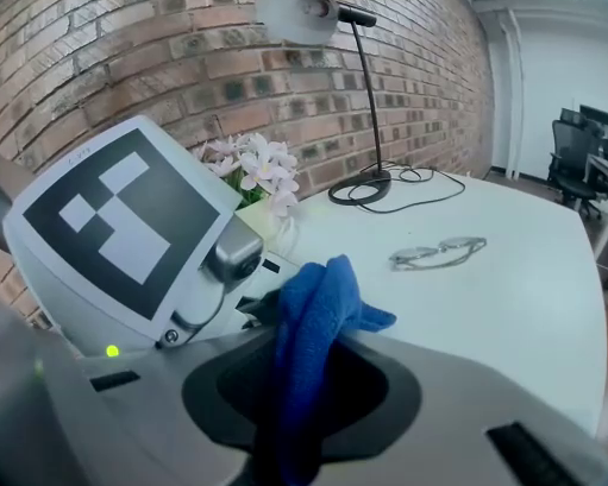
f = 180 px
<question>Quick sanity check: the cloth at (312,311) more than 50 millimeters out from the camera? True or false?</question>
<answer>true</answer>
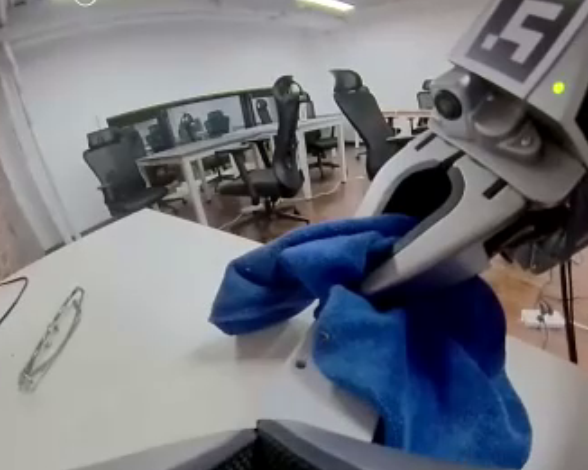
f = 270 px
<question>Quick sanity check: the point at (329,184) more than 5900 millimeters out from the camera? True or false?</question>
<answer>false</answer>
